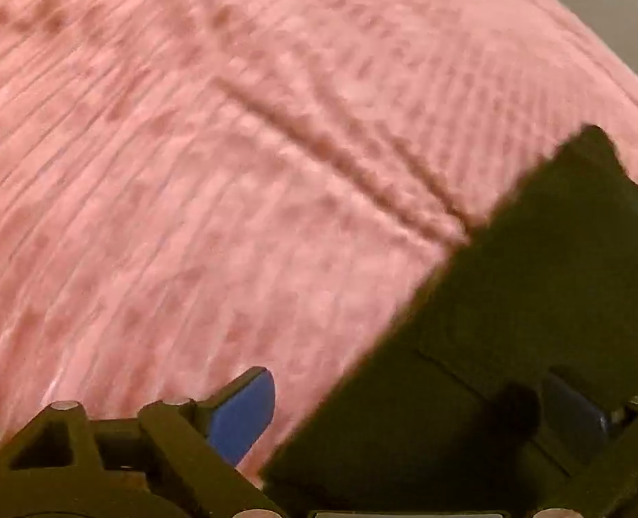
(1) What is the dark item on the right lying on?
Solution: The dark item is lying on a pink ribbed fabric.
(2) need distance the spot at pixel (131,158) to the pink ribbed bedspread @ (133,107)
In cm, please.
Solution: About 3.0 cm.
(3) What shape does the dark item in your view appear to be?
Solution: It looks roughly rectangular, with part of it out of view.
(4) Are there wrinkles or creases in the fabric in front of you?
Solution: Yes, the fabric has some creases in it.
